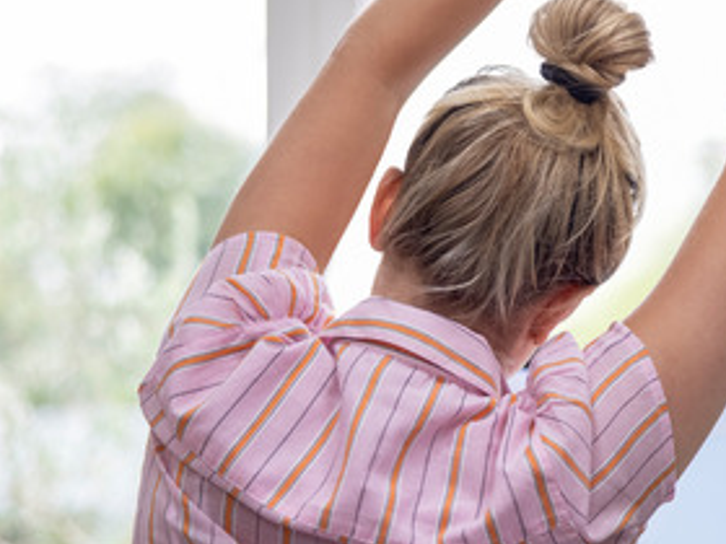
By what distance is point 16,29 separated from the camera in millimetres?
2582

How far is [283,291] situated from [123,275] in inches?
57.9

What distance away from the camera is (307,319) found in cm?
108

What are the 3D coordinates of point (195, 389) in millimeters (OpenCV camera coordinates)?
(-85, 60, 1025)

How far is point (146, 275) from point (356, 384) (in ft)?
5.06

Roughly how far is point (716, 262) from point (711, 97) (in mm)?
1469

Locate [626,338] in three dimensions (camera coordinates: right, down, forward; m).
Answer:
(0.13, 0.03, 0.98)

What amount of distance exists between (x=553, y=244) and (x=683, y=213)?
4.59 feet

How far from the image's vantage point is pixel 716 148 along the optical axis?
2.41 m

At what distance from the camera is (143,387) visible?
106 centimetres

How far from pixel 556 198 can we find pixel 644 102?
1.41m

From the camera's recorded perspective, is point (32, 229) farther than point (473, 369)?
Yes

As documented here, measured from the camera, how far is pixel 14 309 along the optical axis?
2548 millimetres

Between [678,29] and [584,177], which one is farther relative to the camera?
[678,29]

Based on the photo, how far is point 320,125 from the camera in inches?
48.3

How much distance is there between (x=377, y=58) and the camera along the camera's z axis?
1.24 m

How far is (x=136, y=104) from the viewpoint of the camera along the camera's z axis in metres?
2.54

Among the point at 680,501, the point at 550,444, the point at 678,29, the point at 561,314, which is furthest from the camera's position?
the point at 678,29

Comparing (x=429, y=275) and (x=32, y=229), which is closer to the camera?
(x=429, y=275)

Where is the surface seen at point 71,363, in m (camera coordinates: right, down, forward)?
(-0.36, 0.11, 2.52)

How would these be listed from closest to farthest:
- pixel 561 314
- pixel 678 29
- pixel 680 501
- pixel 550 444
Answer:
pixel 550 444
pixel 561 314
pixel 680 501
pixel 678 29

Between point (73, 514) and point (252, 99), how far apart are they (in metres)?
0.56

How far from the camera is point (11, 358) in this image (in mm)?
2541
